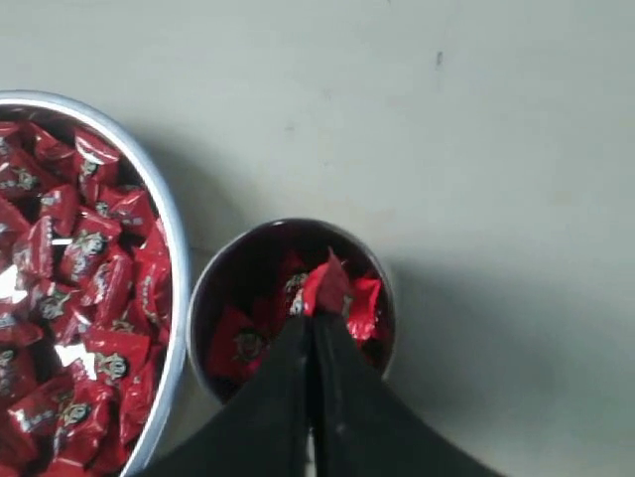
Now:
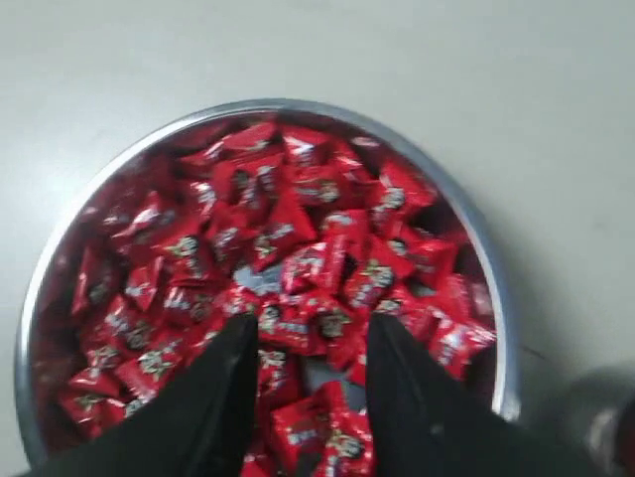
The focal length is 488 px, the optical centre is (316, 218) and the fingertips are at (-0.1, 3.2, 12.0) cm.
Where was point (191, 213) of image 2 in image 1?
out of view
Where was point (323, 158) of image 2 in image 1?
[20, 147]
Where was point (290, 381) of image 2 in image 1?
[21, 373]
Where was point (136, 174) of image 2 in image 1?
out of view
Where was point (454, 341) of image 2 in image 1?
[150, 279]
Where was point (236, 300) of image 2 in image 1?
out of view
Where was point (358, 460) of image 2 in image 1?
[85, 422]
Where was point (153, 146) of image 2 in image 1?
out of view
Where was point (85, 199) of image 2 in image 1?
out of view
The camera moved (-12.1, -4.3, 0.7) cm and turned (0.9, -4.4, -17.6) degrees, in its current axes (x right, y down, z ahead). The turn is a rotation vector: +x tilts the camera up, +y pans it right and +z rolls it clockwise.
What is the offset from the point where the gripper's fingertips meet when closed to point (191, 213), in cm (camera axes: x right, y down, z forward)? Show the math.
Match in image 1: out of view, so can't triangulate
Depth ≈ 26.7 cm
Right of the camera = (x − centre x) × depth ÷ focal length = (191 − 316) × 26.7 ÷ 488 = -6.8 cm
Down from the camera = (y − centre y) × depth ÷ focal length = (213 − 218) × 26.7 ÷ 488 = -0.3 cm
From the fingertips = (right, down, depth) − fingertips = (-6.8, -0.3, 26.7) − (-0.1, 3.2, 12.0) = (-6.7, -3.5, 14.7) cm
Between the fingers? no
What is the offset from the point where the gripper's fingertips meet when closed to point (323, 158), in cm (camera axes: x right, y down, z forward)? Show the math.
Match in image 1: (20, 147)
Lens distortion: small
Without the rotation = (20, 147) rotated by (-0.9, 4.4, 17.6) degrees = (101, 80)
Shift in x = 101 − 323 = -222 px
Pixels from centre = 101 − 316 = -215 px
Depth = (focal length × move right − pixels from centre × move ahead) ÷ shift = (488 × (-12.1) − (-215) × 0.7) ÷ (-222) = (-5904.8 − (-150.5)) ÷ (-222) = -5754.3 ÷ (-222) = 25.9 cm
Right of the camera = (x − centre x) × depth ÷ focal length = (323 − 316) × 25.9 ÷ 488 = 0.4 cm
Down from the camera = (y − centre y) × depth ÷ focal length = (158 − 218) × 25.9 ÷ 488 = -3.2 cm
From the fingertips = (right, down, depth) − fingertips = (0.4, -3.2, 25.9) − (-0.1, 3.2, 12.0) = (0.5, -6.4, 13.9) cm
Between the fingers? no
